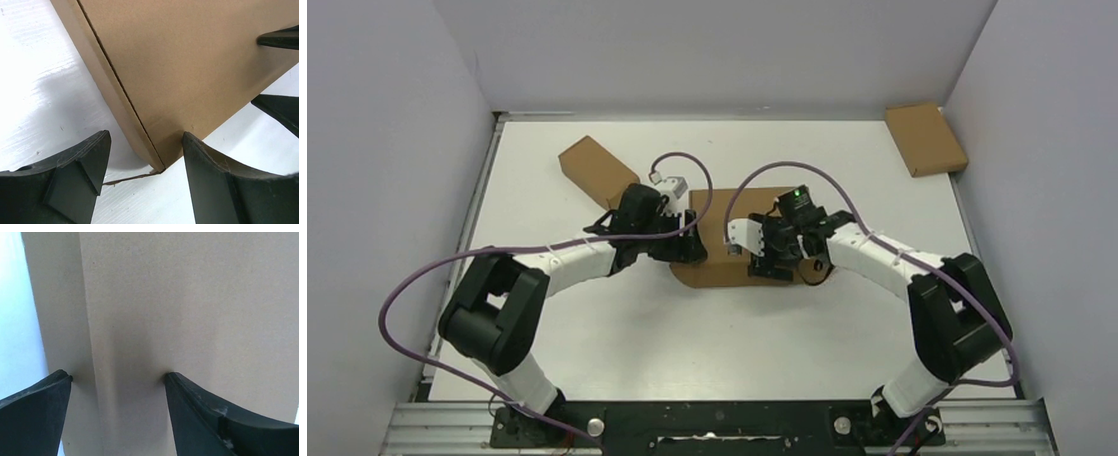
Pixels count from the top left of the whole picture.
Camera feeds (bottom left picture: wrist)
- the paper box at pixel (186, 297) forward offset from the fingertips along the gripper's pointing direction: 0.02 m.
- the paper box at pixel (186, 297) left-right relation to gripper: Right.
